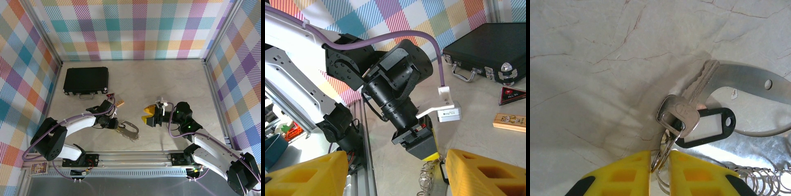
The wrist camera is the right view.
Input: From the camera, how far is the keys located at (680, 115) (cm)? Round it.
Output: About 9 centimetres
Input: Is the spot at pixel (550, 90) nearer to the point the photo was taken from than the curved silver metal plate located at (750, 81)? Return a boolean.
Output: True
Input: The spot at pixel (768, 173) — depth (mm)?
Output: About 144 millimetres
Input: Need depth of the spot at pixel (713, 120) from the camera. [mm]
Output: About 112 millimetres
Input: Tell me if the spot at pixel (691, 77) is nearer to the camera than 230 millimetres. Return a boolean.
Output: True
